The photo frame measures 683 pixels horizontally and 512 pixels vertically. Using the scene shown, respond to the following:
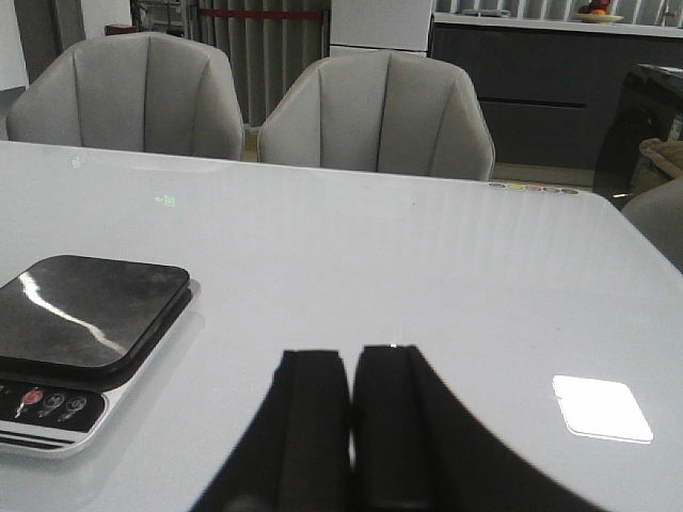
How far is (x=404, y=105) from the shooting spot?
1132 mm

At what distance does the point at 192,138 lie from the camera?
1.159 meters

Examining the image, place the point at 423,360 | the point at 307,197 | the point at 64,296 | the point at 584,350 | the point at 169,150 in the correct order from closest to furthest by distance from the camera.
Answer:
the point at 423,360 < the point at 64,296 < the point at 584,350 < the point at 307,197 < the point at 169,150

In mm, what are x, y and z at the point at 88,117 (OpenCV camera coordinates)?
(-552, -277, 1168)

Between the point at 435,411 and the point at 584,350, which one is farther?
the point at 584,350

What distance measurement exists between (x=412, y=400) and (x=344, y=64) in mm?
1134

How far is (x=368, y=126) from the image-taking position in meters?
1.160

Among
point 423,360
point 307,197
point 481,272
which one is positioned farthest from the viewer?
point 307,197

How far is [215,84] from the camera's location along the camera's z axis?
1.119m

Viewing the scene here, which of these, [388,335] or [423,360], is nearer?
[423,360]

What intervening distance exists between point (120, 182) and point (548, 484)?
2.582 feet

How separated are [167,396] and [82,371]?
0.193 ft

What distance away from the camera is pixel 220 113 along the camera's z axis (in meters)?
1.095

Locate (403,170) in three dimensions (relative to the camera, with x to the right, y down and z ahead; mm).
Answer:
(143, -160, 1145)

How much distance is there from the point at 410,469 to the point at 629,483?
0.318 metres

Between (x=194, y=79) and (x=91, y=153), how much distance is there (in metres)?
0.342

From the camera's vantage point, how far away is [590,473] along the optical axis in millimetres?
333

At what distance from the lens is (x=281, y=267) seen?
558mm

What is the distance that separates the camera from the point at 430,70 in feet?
3.673

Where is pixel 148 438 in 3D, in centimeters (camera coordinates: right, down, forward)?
(-12.0, 12.4, 33.5)

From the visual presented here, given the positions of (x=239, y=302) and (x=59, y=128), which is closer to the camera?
(x=239, y=302)

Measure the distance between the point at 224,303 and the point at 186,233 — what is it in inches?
6.74

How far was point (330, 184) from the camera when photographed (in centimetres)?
81.3
